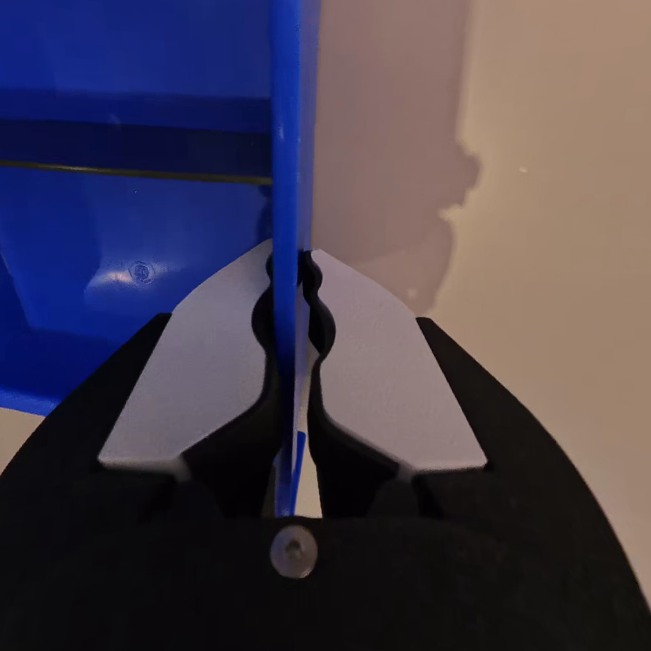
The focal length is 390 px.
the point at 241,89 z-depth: 14.1 centimetres
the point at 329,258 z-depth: 11.5 centimetres
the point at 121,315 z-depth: 21.4 centimetres
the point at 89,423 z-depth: 6.7 centimetres
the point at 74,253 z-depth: 19.4 centimetres
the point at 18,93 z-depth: 15.1 centimetres
